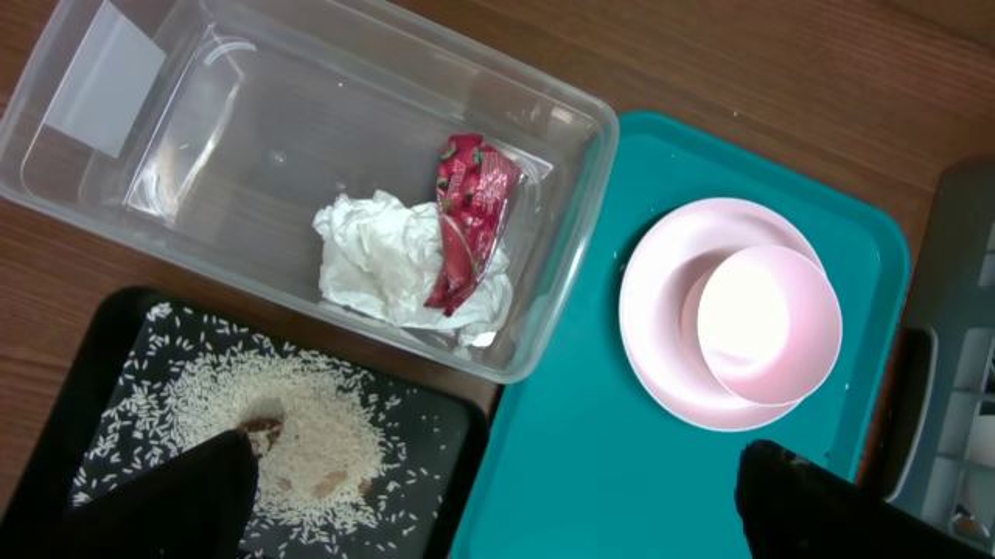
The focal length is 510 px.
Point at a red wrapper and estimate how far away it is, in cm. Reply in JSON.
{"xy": [478, 173], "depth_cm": 35.9}
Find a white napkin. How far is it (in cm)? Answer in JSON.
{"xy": [381, 235], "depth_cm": 34.2}
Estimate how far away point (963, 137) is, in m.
0.47
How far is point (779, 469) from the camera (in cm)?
8.3
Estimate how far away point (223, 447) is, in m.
0.09
